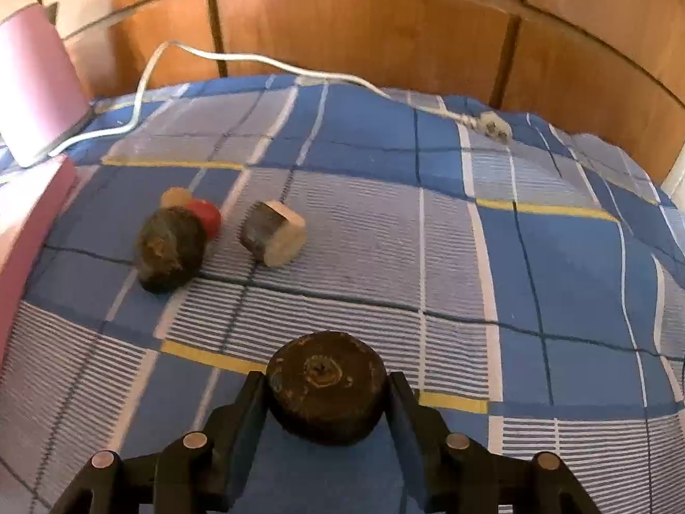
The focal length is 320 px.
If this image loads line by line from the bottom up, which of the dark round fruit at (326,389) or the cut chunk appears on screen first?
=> the dark round fruit
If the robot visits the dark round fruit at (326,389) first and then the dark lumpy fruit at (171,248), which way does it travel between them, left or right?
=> left
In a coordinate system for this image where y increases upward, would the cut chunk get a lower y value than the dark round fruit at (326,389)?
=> no
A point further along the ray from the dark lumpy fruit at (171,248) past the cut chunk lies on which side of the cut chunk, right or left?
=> right
